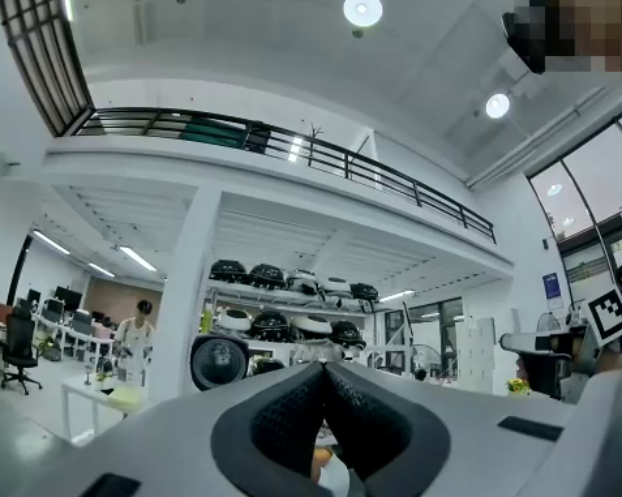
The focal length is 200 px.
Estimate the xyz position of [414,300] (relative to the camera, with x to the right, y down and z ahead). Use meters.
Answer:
(3.439, 1.709, 5.905)

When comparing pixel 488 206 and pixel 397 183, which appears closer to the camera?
pixel 397 183

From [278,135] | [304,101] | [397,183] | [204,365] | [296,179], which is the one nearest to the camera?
[204,365]

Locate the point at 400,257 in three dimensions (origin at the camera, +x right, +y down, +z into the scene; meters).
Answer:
(1.687, 0.154, 3.472)

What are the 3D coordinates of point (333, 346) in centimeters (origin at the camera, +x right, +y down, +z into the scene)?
(18.5, 83.3, 154.0)

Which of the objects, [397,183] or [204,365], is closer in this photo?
[204,365]

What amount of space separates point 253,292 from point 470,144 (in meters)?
6.42

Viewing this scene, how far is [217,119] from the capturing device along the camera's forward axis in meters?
2.34

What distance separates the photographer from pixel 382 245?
10.178 feet

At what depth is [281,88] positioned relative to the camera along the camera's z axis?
3.08m

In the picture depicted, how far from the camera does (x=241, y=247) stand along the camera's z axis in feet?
11.14

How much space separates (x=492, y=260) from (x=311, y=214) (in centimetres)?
366.3

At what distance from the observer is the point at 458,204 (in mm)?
3526

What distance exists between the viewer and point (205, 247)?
150.6cm

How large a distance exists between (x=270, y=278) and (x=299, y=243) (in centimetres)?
163.5

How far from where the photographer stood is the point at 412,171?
3.69 m

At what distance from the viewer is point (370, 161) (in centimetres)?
295.2

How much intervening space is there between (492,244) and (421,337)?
11.923 ft

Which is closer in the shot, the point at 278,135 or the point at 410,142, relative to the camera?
the point at 278,135

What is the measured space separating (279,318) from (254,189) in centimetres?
121.7

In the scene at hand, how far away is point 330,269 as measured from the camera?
401.5cm

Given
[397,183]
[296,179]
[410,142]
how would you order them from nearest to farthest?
[296,179], [397,183], [410,142]

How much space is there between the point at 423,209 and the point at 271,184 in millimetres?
1983
